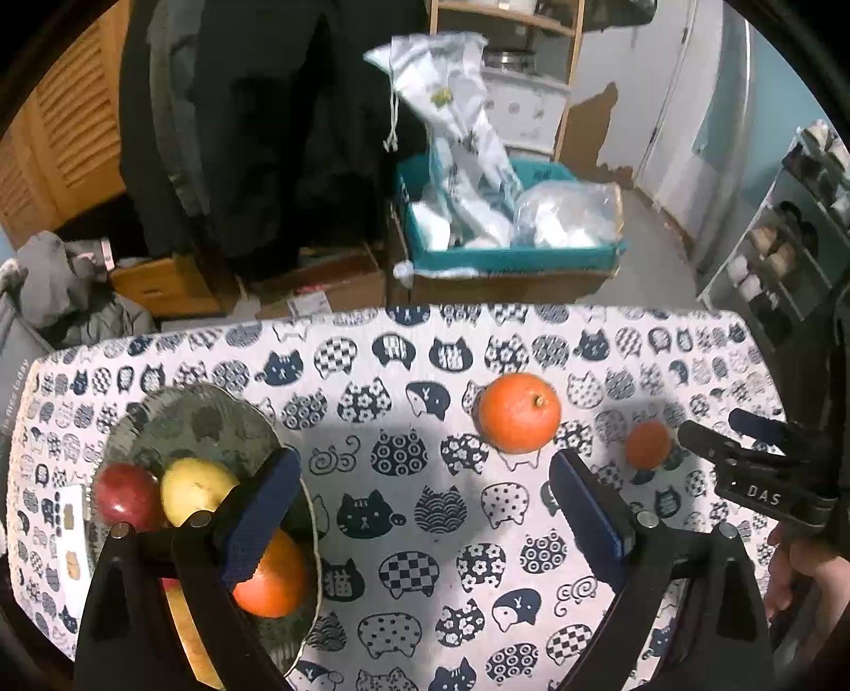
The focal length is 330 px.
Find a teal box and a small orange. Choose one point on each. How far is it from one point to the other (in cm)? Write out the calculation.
Teal box: pixel (411, 174), depth: about 48.6 cm
Small orange: pixel (518, 409), depth: about 21.4 cm
Offset in the image plane: about 35.4 cm
Depth offset = 48.6 - 21.4 = 27.2 cm
Distance = sqrt(offset in the image plane^2 + depth offset^2) = sqrt(35.4^2 + 27.2^2) = 44.6 cm
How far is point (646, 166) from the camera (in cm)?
122.6
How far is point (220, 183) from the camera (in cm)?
32.8
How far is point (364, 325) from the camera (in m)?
0.275
